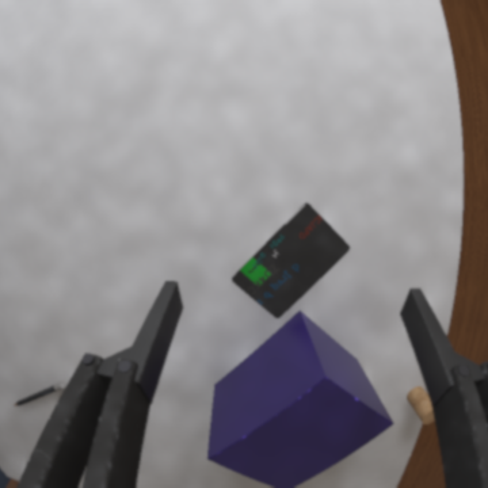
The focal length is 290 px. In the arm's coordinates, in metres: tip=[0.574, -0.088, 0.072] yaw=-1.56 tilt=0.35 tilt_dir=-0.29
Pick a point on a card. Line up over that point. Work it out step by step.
Card: at (292, 262)
Where the gripper would land: (273, 243)
Gap right in the image ≈ 0.016 m
Gap up in the image ≈ -0.015 m
Image right, in the arm's axes = (cos(yaw), sin(yaw)) = (cos(-1.56), sin(-1.56)) = (0.011, -1.000)
Image up, in the arm's axes = (-sin(yaw), cos(yaw)) = (1.000, 0.011)
Move = gap right * image right + gap up * image up = 0.016 * (0.011, -1.000) + (-0.015) * (1.000, 0.011) = (-0.015, -0.016) m
New position = tip + move = (0.574, -0.088) + (-0.015, -0.016) = (0.559, -0.104) m
Distance to move = sqrt((-0.015)^2 + (-0.016)^2) = 0.022 m
Lined up before the move (within 0.02 m)? 0.022 >= 0.02, so no
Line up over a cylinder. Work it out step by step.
Cylinder: at (420, 404)
Where the gripper would land: (273, 243)
Gap right in the image ≈ 0.165 m
Gap up in the image ≈ -0.172 m
Image right, in the arm's axes = (cos(yaw), sin(yaw)) = (cos(-1.56), sin(-1.56)) = (0.011, -1.000)
Image up, in the arm's axes = (-sin(yaw), cos(yaw)) = (1.000, 0.011)
Move = gap right * image right + gap up * image up = 0.165 * (0.011, -1.000) + (-0.172) * (1.000, 0.011) = (-0.170, -0.167) m
New position = tip + move = (0.574, -0.088) + (-0.170, -0.167) = (0.404, -0.255) m
Distance to move = sqrt((-0.170)^2 + (-0.167)^2) = 0.238 m
Lined up before the move (within 0.02 m)? 0.238 >= 0.02, so no
